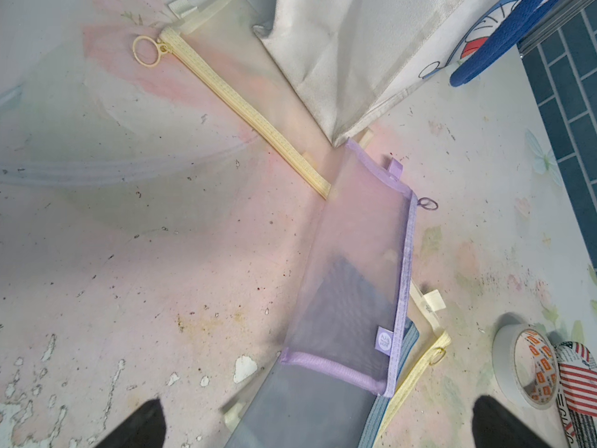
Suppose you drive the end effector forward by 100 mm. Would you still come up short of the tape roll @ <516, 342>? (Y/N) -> Y.
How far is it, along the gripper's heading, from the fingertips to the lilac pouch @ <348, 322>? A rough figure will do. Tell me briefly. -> 177 mm or so.
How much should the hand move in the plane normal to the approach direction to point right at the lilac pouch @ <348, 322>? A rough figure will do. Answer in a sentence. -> It's 30 mm right and 136 mm down in the gripper's frame.
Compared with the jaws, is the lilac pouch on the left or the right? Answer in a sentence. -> I'm going with right.
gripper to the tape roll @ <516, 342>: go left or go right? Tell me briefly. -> Easy: right.
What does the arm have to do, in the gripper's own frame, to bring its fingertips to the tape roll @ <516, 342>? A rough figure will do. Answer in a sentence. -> Measured from the fingertips in the end effector's frame, the tape roll @ <516, 342> lies 263 mm right, 231 mm down and 243 mm forward.
